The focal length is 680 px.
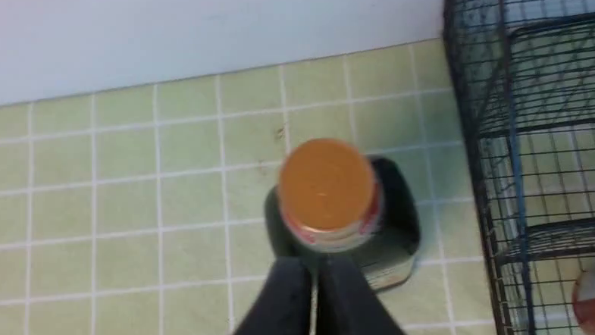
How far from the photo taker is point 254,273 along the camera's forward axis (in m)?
0.468

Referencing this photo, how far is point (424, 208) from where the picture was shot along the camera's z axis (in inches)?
18.16

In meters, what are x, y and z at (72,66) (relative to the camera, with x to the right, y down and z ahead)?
(-0.155, -0.070, 0.472)

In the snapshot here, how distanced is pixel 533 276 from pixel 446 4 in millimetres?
182

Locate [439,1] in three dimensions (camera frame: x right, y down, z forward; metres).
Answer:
(0.091, -0.106, 0.433)

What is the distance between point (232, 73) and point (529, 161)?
8.66 inches

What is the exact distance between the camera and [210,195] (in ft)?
1.597

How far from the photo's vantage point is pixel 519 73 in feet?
1.554

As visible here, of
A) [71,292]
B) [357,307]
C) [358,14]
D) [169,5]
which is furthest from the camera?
[71,292]

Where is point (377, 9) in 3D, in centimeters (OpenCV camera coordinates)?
(5.1, -10.2, 43.5)

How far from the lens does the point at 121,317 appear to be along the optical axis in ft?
1.556

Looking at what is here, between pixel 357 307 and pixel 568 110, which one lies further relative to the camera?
pixel 568 110

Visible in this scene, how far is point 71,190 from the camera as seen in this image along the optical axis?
503 millimetres

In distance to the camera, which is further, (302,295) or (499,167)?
(499,167)

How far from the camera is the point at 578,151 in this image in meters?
0.454

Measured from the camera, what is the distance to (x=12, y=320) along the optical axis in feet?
1.593

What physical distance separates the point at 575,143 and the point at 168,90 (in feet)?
0.953

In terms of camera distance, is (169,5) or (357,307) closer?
(357,307)

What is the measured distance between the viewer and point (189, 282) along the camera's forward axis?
1.553 feet

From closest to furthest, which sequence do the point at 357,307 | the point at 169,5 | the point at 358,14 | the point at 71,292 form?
the point at 357,307, the point at 169,5, the point at 358,14, the point at 71,292

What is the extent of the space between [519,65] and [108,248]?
0.316m

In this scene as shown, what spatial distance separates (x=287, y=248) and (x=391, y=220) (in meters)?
0.043

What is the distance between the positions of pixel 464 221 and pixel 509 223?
1.22 inches
